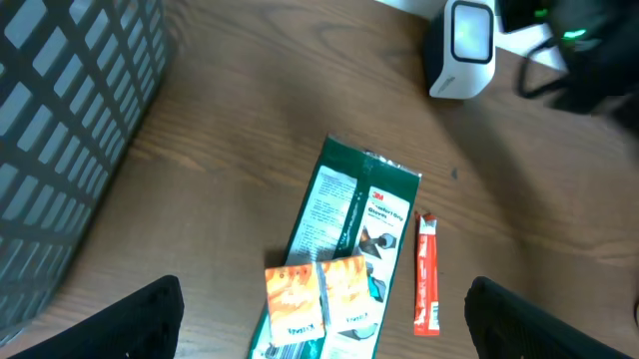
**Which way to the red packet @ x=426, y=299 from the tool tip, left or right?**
right

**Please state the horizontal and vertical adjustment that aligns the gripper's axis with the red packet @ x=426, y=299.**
12.9 cm right; 23.6 cm down

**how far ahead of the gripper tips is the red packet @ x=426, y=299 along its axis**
22.3 cm

